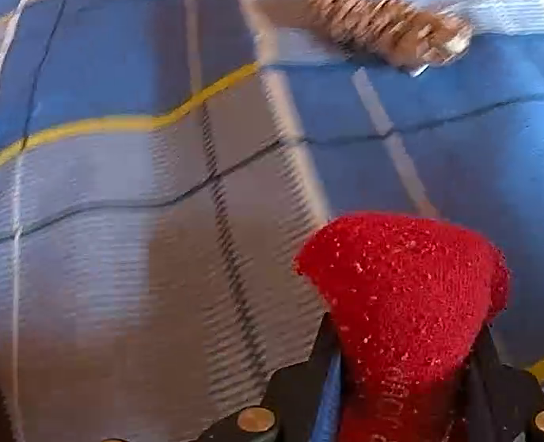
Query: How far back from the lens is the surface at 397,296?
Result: 9.9 cm or so.
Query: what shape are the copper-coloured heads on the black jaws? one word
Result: Round
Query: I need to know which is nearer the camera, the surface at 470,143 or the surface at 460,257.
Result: The surface at 460,257 is in front.
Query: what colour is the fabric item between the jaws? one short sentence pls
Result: The fabric item is red.
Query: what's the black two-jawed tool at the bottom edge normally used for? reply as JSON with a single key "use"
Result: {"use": "gripping and holding objects"}
